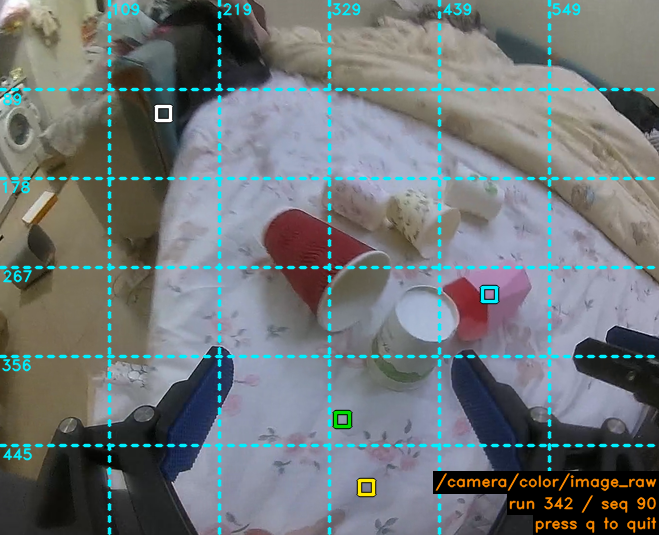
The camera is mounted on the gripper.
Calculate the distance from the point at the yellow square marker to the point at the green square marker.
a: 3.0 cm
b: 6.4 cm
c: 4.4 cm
b
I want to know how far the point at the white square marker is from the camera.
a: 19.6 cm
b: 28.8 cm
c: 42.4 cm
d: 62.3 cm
c
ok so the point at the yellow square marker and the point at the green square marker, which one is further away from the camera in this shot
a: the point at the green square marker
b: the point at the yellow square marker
a
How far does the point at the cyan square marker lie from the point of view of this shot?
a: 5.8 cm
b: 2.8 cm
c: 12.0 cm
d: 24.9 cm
d
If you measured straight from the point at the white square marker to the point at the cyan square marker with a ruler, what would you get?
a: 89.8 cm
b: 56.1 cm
b
